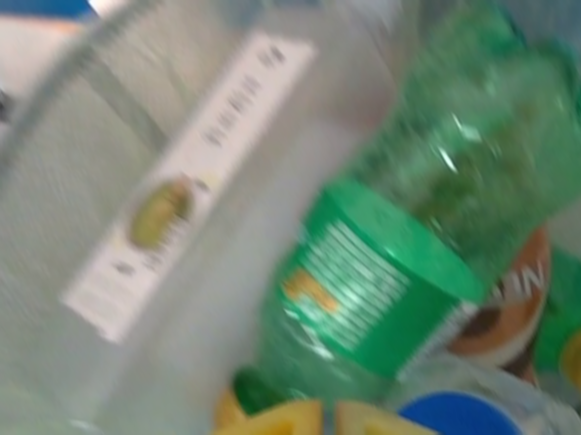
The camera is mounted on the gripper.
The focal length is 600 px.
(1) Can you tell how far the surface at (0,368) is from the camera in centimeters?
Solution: Estimated at 20.0 centimeters.
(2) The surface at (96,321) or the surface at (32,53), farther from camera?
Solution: The surface at (32,53) is further away.
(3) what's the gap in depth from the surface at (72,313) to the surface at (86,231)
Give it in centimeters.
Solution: I'd say 4.1 centimeters.
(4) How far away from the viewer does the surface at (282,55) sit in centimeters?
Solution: About 23.5 centimeters.
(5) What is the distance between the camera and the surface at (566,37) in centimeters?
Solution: Roughly 21.3 centimeters.
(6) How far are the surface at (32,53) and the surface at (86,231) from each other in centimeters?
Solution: approx 44.1 centimeters
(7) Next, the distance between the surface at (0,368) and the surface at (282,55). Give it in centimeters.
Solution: Around 14.9 centimeters, point to point.
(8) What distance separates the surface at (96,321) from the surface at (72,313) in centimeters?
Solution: Straight line: 1.0 centimeters.
